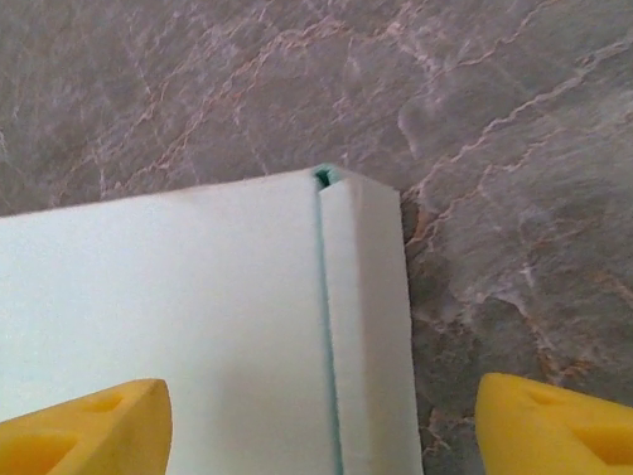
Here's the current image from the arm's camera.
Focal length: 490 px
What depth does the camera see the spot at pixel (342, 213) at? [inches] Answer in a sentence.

The spot at pixel (342, 213) sits 3.9 inches from the camera.

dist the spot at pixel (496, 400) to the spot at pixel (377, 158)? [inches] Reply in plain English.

Straight-line distance, the spot at pixel (496, 400) to the spot at pixel (377, 158): 2.7 inches.

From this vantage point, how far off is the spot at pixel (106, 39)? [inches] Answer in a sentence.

Relative to the camera, the spot at pixel (106, 39) sits at a depth of 6.9 inches.

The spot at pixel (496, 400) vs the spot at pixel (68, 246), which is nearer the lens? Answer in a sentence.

Checking the spot at pixel (496, 400) against the spot at pixel (68, 246), the one with less depth is the spot at pixel (496, 400).

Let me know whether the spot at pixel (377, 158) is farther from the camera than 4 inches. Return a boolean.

True

